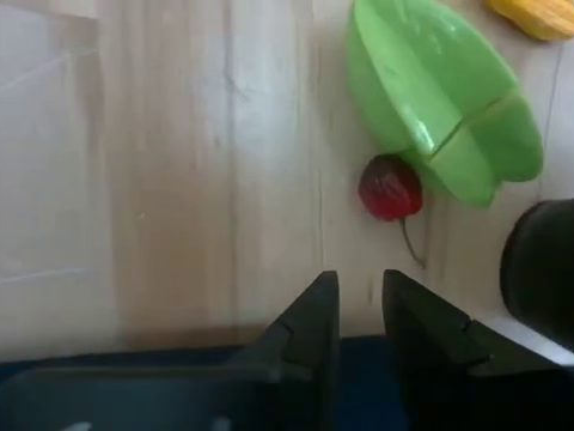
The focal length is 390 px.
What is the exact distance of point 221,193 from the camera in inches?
4.82

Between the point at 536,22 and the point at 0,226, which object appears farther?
the point at 536,22

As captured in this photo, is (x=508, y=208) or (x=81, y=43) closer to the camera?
(x=81, y=43)

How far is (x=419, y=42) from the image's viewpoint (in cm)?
11.0

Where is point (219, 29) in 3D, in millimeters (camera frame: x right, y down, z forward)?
(-20, -55, 117)

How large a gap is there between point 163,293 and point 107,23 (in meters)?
0.08

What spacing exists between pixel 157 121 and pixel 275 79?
0.127 feet

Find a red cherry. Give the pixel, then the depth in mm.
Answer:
(391,188), 137 mm

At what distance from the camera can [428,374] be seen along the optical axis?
2.68 inches

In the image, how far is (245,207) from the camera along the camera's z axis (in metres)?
0.13

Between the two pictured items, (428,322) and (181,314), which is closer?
(428,322)

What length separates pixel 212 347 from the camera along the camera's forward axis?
127 millimetres

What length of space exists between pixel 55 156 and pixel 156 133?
0.03m

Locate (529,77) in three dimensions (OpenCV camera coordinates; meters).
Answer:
(0.111, -0.064, 0.168)

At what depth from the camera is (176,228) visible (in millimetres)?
119

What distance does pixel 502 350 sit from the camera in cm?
5.9

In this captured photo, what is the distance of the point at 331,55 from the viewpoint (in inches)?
5.16

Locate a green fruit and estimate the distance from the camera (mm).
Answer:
(444, 97), 113 mm

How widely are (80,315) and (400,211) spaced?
0.348ft
